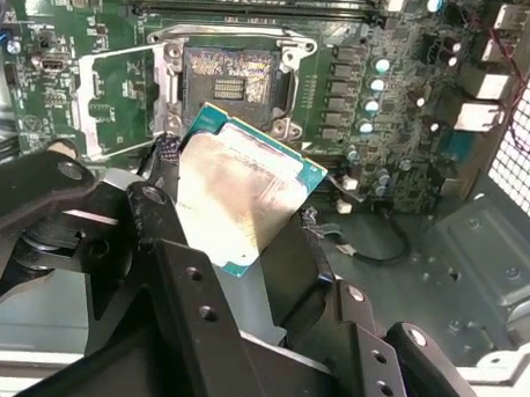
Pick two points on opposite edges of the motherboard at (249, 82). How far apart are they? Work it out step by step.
True size: about 30.2 cm
Endpoints: (7, 82), (510, 82)
Size in pixels = 510 - 7 = 503 px
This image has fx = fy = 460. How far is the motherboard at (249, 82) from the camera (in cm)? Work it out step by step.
Distance from the camera = focal length * true size / size in pixels = 460 * 30.2 / 503 = 27.6 cm
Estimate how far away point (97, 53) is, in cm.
28.0
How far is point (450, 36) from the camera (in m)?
0.270
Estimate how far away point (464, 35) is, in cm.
26.8
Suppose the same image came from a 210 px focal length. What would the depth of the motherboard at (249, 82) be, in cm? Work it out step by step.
Distance from the camera = focal length * true size / size in pixels = 210 * 30.2 / 503 = 12.6 cm
